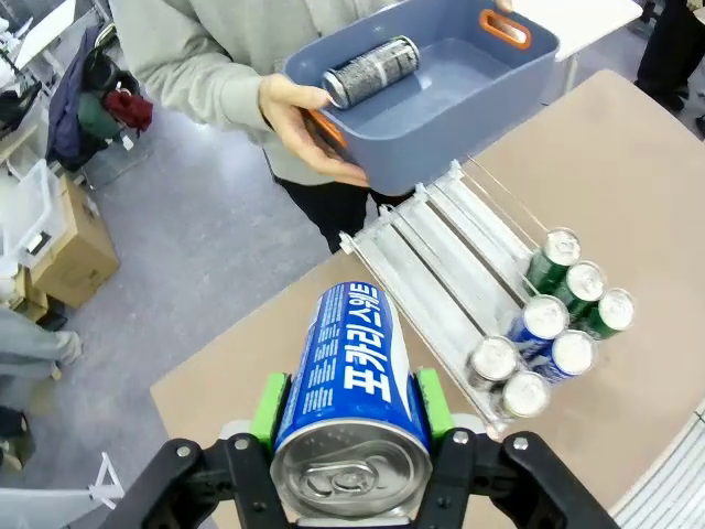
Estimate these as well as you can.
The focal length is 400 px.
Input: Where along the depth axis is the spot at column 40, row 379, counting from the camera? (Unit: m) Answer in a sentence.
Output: The picture puts the spot at column 40, row 379 at a depth of 1.545 meters.
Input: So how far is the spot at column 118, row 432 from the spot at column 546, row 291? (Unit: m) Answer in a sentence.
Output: The real-world distance between the spot at column 118, row 432 and the spot at column 546, row 291 is approximately 1.776 meters.
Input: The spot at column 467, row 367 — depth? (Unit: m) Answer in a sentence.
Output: The spot at column 467, row 367 has a depth from the camera of 0.480 meters.
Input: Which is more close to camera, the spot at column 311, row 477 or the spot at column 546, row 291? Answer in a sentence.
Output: Between the spot at column 311, row 477 and the spot at column 546, row 291, the lens is nearest to the spot at column 311, row 477.
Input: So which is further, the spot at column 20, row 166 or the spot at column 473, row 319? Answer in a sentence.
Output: In terms of distance to the camera, between the spot at column 20, row 166 and the spot at column 473, row 319 the larger belongs to the spot at column 20, row 166.
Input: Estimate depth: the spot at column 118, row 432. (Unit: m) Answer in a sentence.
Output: The estimated depth of the spot at column 118, row 432 from the camera is 1.456 meters.
